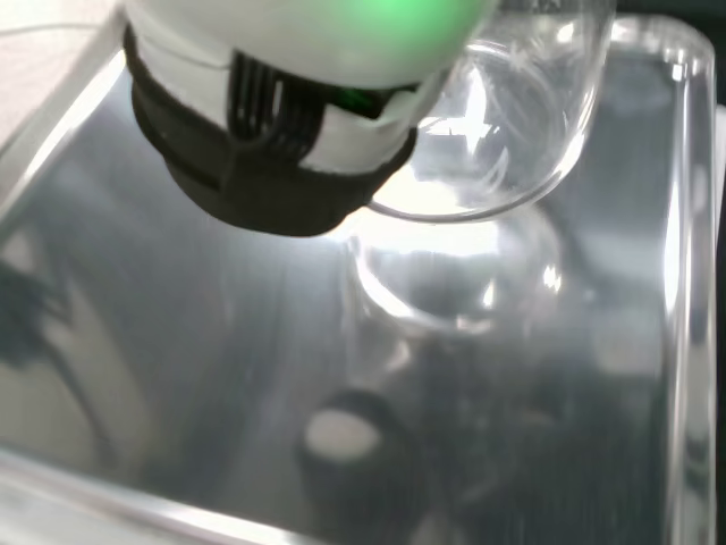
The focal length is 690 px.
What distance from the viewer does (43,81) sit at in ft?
1.04

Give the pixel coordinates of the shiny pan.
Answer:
(171, 329)
